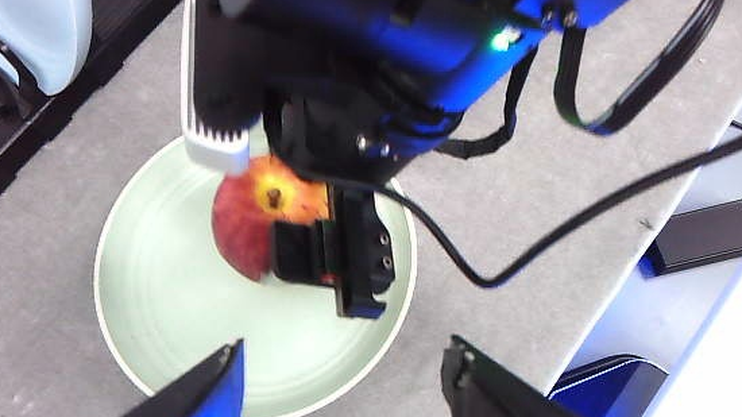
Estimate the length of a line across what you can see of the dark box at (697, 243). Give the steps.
Real size: about 9.9 cm
Edge pixels: (689, 210), (703, 265)
Size in the image = sqrt((703 - 689)^2 + (265 - 210)^2) = 57 px
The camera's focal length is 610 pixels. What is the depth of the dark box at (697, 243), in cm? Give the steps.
Distance from the camera = focal length * real size / size in the image = 610 * 9.9 / 57 = 105.9 cm
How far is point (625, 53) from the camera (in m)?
0.416
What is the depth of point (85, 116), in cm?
45.5
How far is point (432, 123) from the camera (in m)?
0.195
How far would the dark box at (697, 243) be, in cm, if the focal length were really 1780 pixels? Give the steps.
Distance from the camera = focal length * real size / size in the image = 1780 * 9.9 / 57 = 309.2 cm
